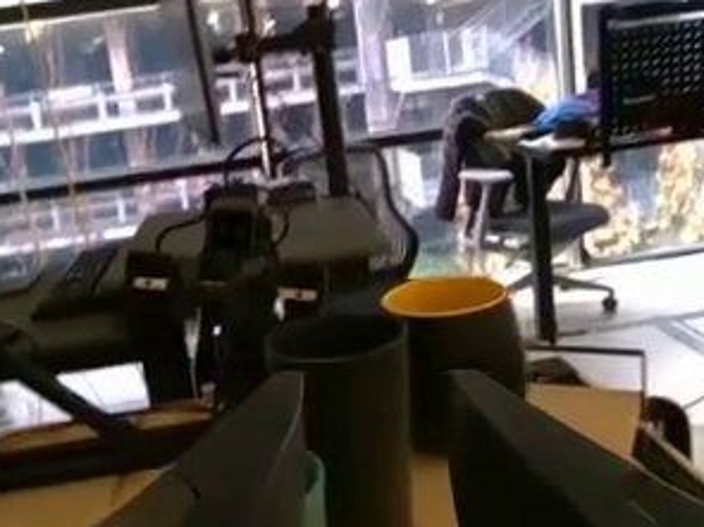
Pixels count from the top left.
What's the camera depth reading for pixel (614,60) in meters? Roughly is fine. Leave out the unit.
2.5

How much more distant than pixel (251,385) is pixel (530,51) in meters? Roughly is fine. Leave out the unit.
3.6

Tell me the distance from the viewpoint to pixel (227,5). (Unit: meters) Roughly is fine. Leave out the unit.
4.0

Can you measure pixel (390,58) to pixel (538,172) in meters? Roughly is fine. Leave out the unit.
1.6

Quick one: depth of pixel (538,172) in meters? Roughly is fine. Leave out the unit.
3.0

